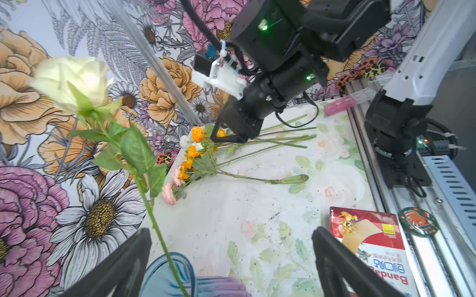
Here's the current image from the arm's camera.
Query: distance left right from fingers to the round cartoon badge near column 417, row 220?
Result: right by 347 mm
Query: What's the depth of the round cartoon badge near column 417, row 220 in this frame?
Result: 311 mm
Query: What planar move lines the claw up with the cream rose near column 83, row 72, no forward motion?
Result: left by 162 mm, then up by 70 mm
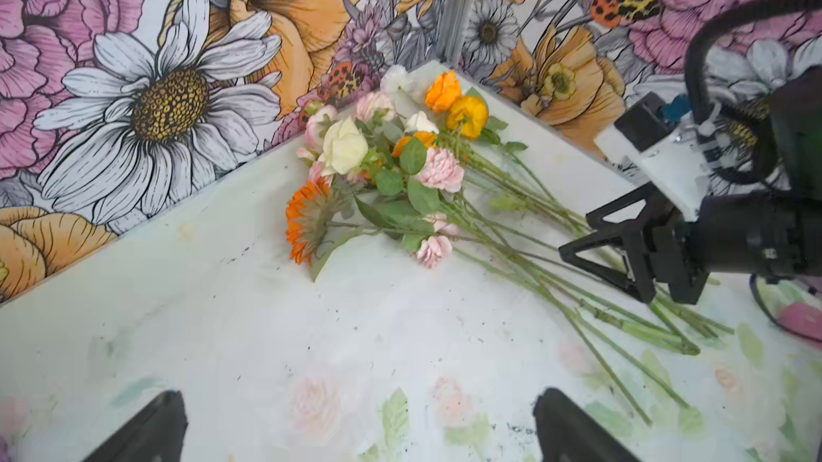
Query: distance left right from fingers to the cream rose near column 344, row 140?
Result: left by 17 mm
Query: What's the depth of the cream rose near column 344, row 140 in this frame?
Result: 461 mm
